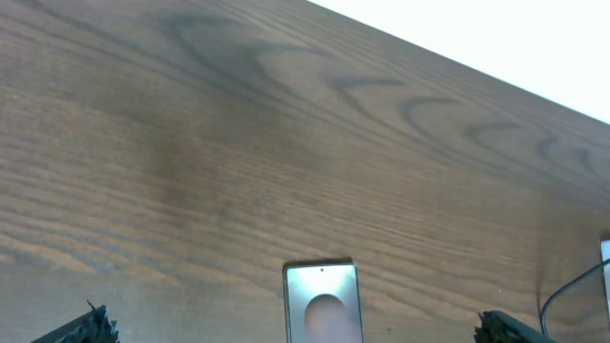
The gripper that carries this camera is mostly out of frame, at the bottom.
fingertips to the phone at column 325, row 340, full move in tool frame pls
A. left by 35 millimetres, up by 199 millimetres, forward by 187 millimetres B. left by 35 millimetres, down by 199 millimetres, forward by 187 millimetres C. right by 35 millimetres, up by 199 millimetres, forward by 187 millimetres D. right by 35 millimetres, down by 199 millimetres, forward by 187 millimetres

D

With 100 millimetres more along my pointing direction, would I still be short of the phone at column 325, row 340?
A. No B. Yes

B

